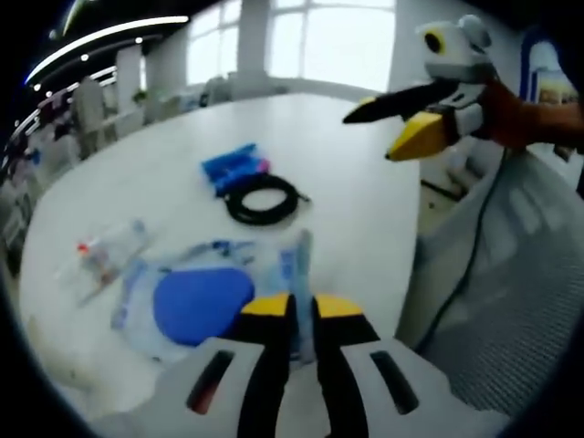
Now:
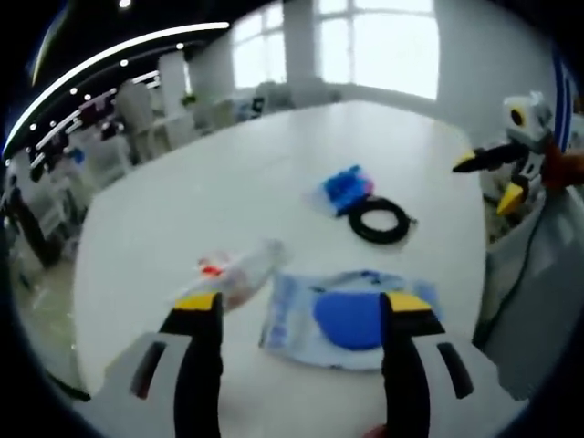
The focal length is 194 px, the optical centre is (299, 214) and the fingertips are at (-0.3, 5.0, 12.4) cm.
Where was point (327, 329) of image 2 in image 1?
[158, 317]
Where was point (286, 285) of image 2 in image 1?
[138, 265]
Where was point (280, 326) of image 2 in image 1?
[124, 308]
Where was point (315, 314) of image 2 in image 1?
[153, 298]
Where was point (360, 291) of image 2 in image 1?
[204, 267]
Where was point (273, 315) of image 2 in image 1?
[121, 296]
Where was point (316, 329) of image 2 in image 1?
[152, 315]
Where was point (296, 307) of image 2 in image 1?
[140, 288]
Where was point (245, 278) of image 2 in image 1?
[109, 258]
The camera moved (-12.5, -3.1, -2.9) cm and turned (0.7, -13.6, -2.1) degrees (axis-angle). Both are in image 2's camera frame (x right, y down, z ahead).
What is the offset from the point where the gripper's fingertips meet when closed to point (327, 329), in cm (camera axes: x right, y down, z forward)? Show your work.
Match in image 1: (158, 317)
Lens distortion: too large to triangulate
Estimated depth ≈ 17.9 cm
Right of the camera ≈ 2.9 cm
Down from the camera ≈ 12.2 cm
From the fingertips = (right, down, depth) − fingertips = (2.9, 12.2, 17.9) − (-0.3, 5.0, 12.4) = (3.2, 7.2, 5.5) cm
Is that point where the fingertips would close? no
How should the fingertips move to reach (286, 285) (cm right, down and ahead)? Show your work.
Match in image 1: (138, 265)
Lens distortion: too large to triangulate
Estimated depth ≈ 21.7 cm
Right of the camera ≈ -1.5 cm
Down from the camera ≈ 8.3 cm
From the fingertips = (right, down, depth) − fingertips = (-1.5, 8.3, 21.7) − (-0.3, 5.0, 12.4) = (-1.2, 3.3, 9.3) cm
Is that point where the fingertips would close? no
